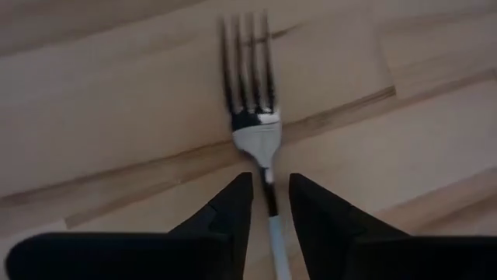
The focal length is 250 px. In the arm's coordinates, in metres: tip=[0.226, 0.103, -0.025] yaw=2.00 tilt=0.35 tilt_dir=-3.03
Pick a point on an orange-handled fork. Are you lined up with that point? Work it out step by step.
Orange-handled fork: pixel (256, 133)
Going straight down, the gripper lands at: (273, 186)
Offset right in the picture ≈ -0.008 m
Offset up in the picture ≈ 0.023 m
Picture right, in the arm's axes = (cos(yaw), sin(yaw)) = (cos(2.00), sin(2.00)) = (-0.416, 0.909)
Picture up, in the arm's axes = (-sin(yaw), cos(yaw)) = (-0.909, -0.416)
Move = offset right × picture right + offset up × picture up = -0.008 × (-0.416, 0.909) + 0.023 × (-0.909, -0.416) = (-0.018, -0.017) m
Goal = tip + move = (0.226, 0.103) + (-0.018, -0.017) = (0.208, 0.086) m
Length of the move = √((-0.018)² + (-0.017)²) = 0.025 m
Lined up (within 0.02 m)? 0.025 ≥ 0.02, so no
